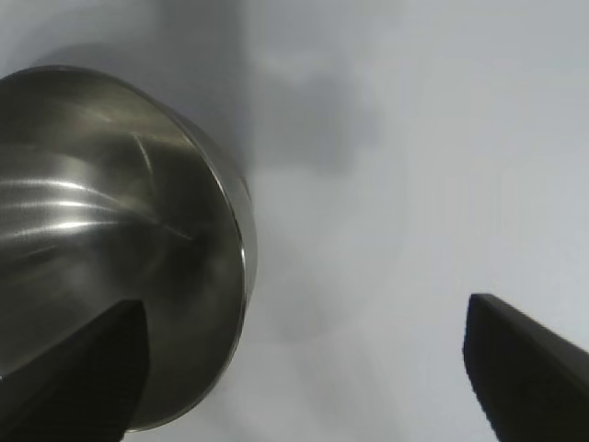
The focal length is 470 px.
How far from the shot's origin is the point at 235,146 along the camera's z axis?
30.4cm

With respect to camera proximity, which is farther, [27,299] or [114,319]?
[27,299]

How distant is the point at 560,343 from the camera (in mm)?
93

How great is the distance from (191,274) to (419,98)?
0.597ft

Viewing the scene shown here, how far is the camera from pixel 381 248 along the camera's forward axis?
28.6 cm

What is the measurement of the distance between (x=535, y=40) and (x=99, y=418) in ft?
0.87

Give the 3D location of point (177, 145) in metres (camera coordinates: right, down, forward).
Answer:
(-0.076, -0.042, 0.298)

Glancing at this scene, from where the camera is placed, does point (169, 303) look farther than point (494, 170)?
Yes

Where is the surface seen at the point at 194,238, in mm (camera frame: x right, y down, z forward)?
(-69, 19, 314)

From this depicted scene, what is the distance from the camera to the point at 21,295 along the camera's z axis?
0.952 feet

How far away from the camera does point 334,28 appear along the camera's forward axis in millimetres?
280

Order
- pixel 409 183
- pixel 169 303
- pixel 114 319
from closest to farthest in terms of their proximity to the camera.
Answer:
pixel 114 319, pixel 409 183, pixel 169 303

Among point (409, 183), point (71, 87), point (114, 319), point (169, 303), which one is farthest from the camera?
point (169, 303)

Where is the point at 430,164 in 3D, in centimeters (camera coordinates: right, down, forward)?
(7.7, -2.7, 27.4)

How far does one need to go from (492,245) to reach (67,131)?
0.840 feet

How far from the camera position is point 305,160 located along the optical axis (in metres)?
0.29

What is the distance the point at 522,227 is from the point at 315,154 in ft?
0.41

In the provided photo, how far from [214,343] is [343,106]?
0.16 metres

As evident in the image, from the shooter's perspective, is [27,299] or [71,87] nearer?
[71,87]

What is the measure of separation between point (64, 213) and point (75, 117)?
0.07 metres

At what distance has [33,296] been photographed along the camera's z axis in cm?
29.5

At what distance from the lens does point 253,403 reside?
32.0cm

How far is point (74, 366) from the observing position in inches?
3.40
